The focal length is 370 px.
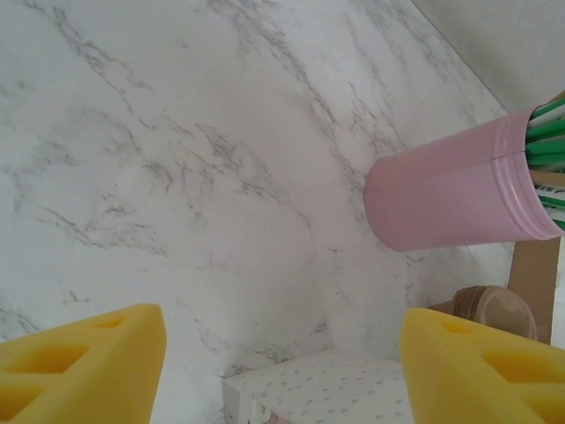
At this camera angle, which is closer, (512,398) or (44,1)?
(512,398)

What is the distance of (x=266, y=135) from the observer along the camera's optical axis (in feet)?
1.083

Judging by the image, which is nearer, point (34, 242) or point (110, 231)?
point (34, 242)

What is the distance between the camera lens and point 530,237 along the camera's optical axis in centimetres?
28.4

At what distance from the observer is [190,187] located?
11.25 inches

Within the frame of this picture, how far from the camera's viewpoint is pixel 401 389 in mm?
212

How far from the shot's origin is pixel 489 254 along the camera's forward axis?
0.488 m

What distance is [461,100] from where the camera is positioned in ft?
1.666

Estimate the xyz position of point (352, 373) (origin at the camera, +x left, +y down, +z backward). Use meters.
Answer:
(-0.047, 0.109, -0.251)

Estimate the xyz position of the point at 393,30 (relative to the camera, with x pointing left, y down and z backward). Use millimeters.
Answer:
(-135, -222, -451)

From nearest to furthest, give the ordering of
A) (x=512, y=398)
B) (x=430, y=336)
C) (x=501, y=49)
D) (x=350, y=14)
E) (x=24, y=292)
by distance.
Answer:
1. (x=512, y=398)
2. (x=430, y=336)
3. (x=24, y=292)
4. (x=350, y=14)
5. (x=501, y=49)

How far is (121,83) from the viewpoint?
0.269 metres

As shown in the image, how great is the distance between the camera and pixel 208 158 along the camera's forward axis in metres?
0.297

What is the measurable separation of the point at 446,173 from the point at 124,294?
0.262 meters

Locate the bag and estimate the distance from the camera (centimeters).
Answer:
[327, 391], 22.2 centimeters

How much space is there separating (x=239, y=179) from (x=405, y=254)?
206mm

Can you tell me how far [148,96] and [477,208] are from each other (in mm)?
267

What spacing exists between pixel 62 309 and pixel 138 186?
0.307ft
